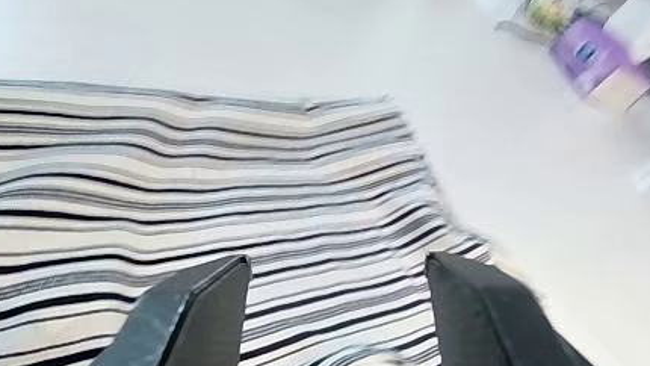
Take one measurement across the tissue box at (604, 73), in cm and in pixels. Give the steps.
Physical size ≈ 13.1 cm
Edges: (564, 32), (633, 102)
Size in pixels = √((633 − 564)² + (102 − 32)²) = 98 px
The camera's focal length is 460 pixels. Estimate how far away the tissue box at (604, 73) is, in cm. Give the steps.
Depth = focal length × physical size / size in pixels = 460 × 13.1 / 98 = 61.5 cm
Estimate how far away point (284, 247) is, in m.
0.240
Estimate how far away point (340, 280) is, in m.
0.245
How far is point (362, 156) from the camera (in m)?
0.313
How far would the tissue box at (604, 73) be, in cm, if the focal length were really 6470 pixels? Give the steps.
Depth = focal length × physical size / size in pixels = 6470 × 13.1 / 98 = 864.9 cm
